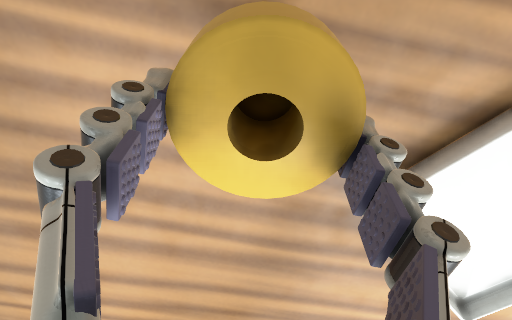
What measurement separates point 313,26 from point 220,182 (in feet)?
0.231

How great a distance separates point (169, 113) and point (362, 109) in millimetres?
71

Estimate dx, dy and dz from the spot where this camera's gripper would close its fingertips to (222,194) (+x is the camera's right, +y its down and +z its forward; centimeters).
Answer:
(-2.8, 4.1, 13.0)

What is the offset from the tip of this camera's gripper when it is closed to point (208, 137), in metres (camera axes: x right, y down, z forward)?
(-0.019, 0.005, -0.017)

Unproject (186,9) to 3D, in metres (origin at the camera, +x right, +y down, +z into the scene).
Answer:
(-0.041, -0.088, 0.205)

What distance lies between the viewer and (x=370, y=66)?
222 millimetres

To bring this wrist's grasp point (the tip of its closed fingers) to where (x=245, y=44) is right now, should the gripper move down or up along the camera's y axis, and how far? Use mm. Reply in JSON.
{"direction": "up", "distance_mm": 25}

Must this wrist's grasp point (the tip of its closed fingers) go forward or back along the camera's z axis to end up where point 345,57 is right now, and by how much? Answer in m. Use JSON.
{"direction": "back", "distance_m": 0.030}

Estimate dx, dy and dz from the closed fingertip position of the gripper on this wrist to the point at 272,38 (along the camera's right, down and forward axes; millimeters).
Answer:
(4, -26, -35)

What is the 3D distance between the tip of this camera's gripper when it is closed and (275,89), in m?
0.032

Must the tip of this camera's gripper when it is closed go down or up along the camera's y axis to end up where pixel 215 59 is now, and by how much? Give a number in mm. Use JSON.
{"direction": "up", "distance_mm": 20}

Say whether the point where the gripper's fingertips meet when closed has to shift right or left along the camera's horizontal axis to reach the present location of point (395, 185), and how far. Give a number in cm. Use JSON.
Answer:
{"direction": "right", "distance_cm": 4.4}

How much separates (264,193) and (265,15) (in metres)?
0.071

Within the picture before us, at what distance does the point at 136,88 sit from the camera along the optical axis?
0.126 m

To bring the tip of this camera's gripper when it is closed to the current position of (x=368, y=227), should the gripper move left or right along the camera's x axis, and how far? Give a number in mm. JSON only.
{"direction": "right", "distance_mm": 36}

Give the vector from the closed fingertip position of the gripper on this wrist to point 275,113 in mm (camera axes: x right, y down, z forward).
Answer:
(8, -8, 13)

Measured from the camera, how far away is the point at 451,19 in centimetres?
20.6

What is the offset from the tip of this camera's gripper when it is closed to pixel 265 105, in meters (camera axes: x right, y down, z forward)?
(0.003, -0.012, 0.011)

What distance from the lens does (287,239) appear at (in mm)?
305

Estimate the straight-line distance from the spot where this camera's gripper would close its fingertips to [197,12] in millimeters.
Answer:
100
